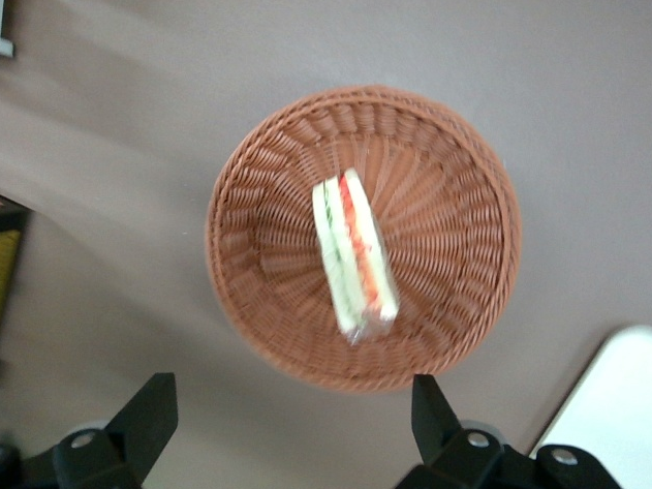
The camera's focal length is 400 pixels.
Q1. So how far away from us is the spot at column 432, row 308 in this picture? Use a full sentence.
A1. The depth of the spot at column 432, row 308 is 42.2 cm.

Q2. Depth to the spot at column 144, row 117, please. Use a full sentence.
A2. The camera's distance to the spot at column 144, row 117 comes out to 41.6 cm.

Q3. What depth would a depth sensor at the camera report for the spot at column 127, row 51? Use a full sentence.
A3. The distance from the camera to the spot at column 127, row 51 is 40.3 cm.

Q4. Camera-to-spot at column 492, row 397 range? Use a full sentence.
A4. Looking through the camera, the spot at column 492, row 397 is about 45.4 cm away.

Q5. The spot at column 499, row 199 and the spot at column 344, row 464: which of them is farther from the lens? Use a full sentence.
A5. Given the spot at column 499, row 199 and the spot at column 344, row 464, the farther one from the lens is the spot at column 344, row 464.

